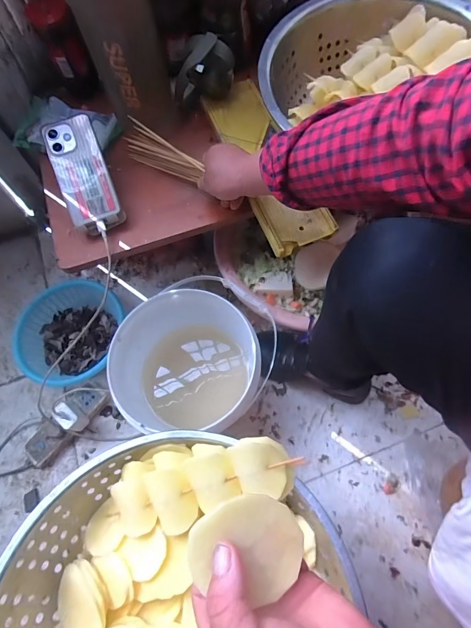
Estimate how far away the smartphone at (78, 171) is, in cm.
52.4
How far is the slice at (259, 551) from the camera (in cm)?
21.6
